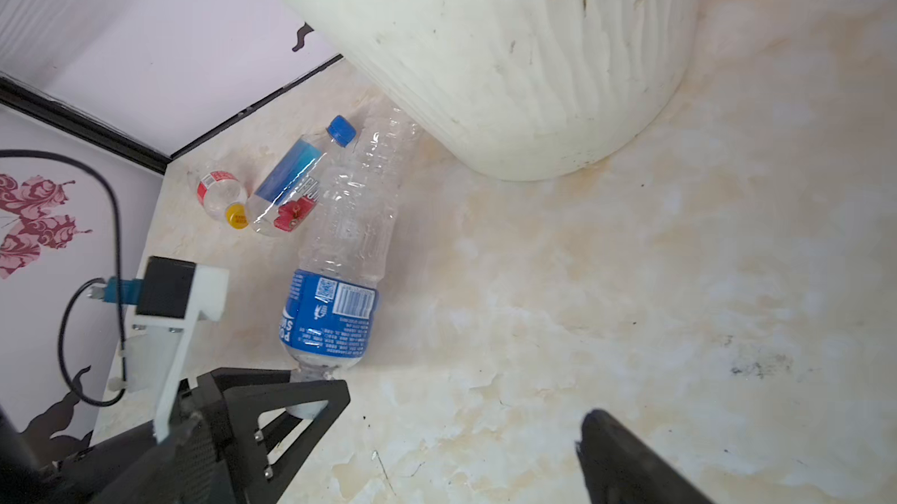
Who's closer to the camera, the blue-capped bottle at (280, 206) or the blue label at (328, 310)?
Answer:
It's the blue label.
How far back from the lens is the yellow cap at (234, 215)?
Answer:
The yellow cap at (234, 215) sits about 51.7 cm away.
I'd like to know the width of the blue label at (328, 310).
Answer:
5.9 cm wide.
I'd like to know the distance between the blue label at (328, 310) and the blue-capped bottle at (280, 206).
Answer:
Roughly 24.5 cm in a straight line.
